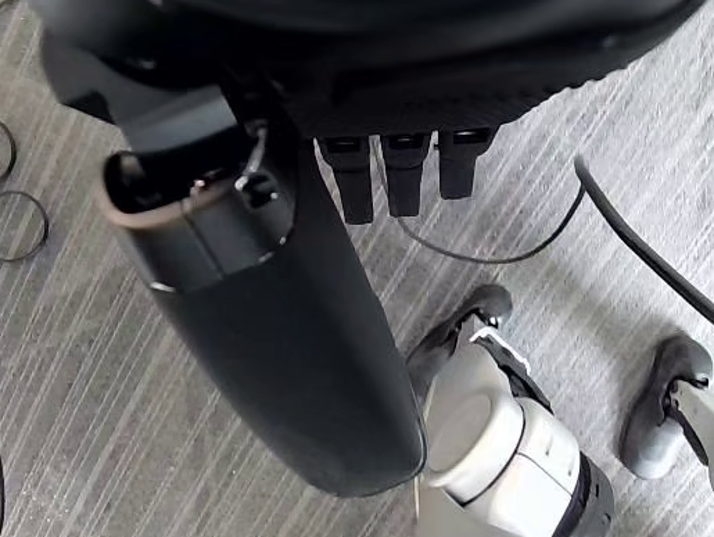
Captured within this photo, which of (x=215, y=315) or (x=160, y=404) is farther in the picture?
(x=160, y=404)

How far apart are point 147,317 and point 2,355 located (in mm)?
263

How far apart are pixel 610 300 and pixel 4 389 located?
911 millimetres

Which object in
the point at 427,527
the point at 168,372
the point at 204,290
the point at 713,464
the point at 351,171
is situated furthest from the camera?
the point at 168,372

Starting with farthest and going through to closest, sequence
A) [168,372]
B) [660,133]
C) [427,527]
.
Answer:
[168,372], [660,133], [427,527]

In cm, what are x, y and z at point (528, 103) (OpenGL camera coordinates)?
(2.8, 2.7, -6.7)

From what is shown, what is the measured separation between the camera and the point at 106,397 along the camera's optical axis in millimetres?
651

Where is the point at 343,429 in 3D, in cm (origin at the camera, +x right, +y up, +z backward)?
(-0.3, -3.4, -8.9)

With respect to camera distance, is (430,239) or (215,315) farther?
(430,239)

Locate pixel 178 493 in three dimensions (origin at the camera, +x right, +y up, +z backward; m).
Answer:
(-0.274, -0.345, -0.655)

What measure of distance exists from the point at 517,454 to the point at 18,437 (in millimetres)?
790

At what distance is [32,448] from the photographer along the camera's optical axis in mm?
685

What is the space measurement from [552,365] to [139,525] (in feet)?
2.21

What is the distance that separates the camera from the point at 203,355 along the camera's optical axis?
7.6cm

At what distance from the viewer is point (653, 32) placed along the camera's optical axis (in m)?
0.05

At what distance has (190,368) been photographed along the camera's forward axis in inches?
24.54

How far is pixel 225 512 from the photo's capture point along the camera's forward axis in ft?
2.12

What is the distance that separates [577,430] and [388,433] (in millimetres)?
589

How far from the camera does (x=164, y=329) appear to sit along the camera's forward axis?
62.1 cm

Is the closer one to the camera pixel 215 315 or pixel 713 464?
pixel 215 315

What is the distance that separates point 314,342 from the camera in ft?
0.25

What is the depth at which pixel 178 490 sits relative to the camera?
0.66m

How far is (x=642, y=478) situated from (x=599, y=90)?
1.648ft
